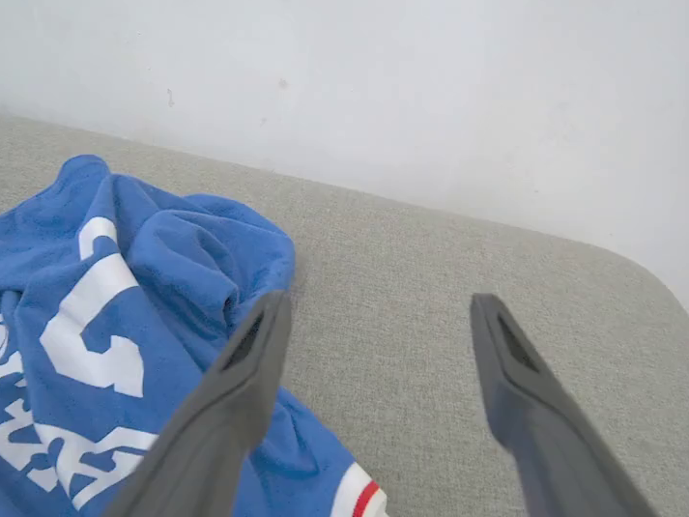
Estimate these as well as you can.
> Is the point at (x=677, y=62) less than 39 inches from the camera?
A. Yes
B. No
A. Yes
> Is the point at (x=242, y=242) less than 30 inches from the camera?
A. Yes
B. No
A. Yes
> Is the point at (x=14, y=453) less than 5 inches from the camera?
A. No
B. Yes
A. No
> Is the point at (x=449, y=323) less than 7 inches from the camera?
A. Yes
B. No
B. No
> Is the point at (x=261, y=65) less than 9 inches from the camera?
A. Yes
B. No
B. No
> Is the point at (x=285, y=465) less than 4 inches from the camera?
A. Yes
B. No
B. No
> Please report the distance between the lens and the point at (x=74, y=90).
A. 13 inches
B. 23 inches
B. 23 inches
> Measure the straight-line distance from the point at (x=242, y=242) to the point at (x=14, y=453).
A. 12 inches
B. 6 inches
B. 6 inches
